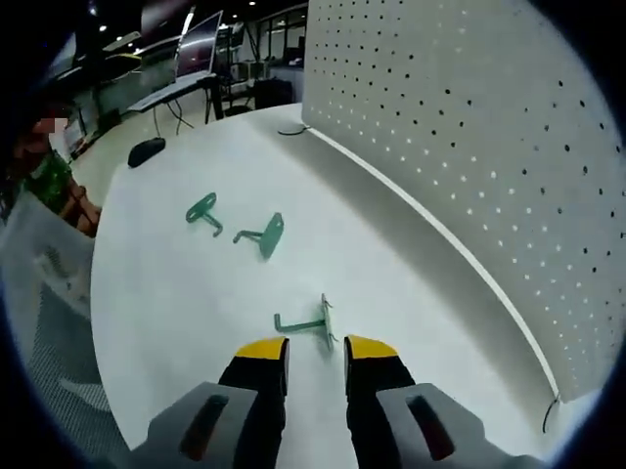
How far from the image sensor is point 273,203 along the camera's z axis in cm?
22.9

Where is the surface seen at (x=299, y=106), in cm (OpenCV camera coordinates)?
(-4.5, -37.7, 48.2)

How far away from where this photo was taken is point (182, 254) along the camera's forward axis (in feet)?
0.585

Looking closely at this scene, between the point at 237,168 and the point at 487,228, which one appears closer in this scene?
the point at 487,228

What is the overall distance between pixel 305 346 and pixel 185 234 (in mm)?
170

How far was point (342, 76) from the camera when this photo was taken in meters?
0.227

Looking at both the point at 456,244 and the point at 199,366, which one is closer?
the point at 199,366

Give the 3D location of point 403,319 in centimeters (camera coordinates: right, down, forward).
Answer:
(7.4, 6.6, 15.5)

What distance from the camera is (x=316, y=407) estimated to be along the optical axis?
4.35 inches

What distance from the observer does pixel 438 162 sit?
186 mm

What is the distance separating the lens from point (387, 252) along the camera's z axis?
0.649 ft

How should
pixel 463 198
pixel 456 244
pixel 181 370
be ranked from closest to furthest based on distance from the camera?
pixel 181 370
pixel 463 198
pixel 456 244

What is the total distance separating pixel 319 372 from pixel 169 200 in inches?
10.65

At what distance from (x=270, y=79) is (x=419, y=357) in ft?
9.040

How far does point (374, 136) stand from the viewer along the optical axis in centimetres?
24.7

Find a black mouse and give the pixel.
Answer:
(145, 151)

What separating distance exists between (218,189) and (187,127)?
316.4cm

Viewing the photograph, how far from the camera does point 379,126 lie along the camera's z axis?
230mm
